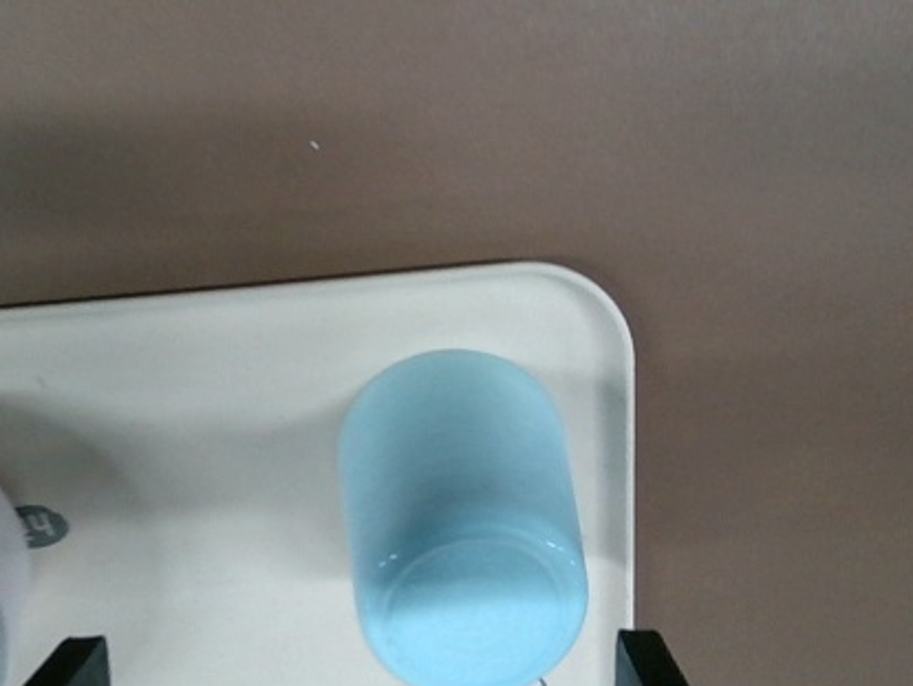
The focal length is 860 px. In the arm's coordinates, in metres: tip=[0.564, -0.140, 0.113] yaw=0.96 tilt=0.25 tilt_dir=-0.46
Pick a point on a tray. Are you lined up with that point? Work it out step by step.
Tray: pixel (157, 429)
Spot straight below the gripper: (370, 536)
Gap right in the image ≈ -0.070 m
Gap up in the image ≈ -0.008 m (measured in the arm's xy plane; from this camera angle, the point appears above the landing spot)
Image right, in the arm's axes = (cos(yaw), sin(yaw)) = (cos(0.96), sin(0.96)) = (0.574, 0.819)
Image up, in the arm's axes = (-sin(yaw), cos(yaw)) = (-0.819, 0.574)
Move = gap right × image right + gap up × image up = -0.070 × (0.574, 0.819) + (-0.008) × (-0.819, 0.574) = (-0.034, -0.062) m
Target = tip + move = (0.564, -0.140) + (-0.034, -0.062) = (0.530, -0.202) m
Length of the move = √((-0.034)² + (-0.062)²) = 0.071 m
Lined up (within 0.02 m)? 0.071 ≥ 0.02, so no
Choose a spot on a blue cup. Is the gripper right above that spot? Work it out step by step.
Blue cup: pixel (455, 473)
Spot straight below the gripper: (370, 536)
Gap right in the image ≈ 0.021 m
Gap up in the image ≈ 0.009 m
Image right, in the arm's axes = (cos(yaw), sin(yaw)) = (cos(0.96), sin(0.96)) = (0.574, 0.819)
Image up, in the arm's axes = (-sin(yaw), cos(yaw)) = (-0.819, 0.574)
Move = gap right × image right + gap up × image up = 0.021 × (0.574, 0.819) + 0.009 × (-0.819, 0.574) = (0.005, 0.022) m
Target = tip + move = (0.564, -0.140) + (0.005, 0.022) = (0.569, -0.118) m
Length of the move = √(0.005² + 0.022²) = 0.023 m
Lined up (within 0.02 m)? 0.023 ≥ 0.02, so no
